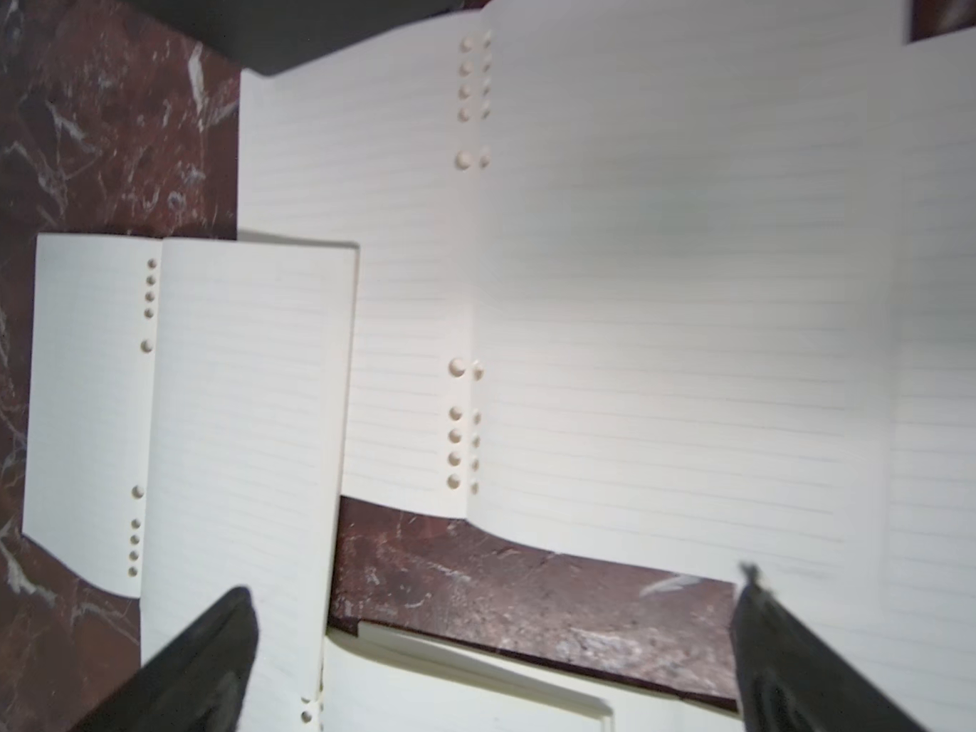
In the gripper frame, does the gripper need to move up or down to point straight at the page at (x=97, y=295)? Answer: down
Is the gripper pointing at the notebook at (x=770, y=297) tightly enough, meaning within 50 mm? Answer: no
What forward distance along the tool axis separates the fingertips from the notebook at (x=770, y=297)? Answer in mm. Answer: roughly 92 mm
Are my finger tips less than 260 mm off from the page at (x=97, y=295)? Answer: no
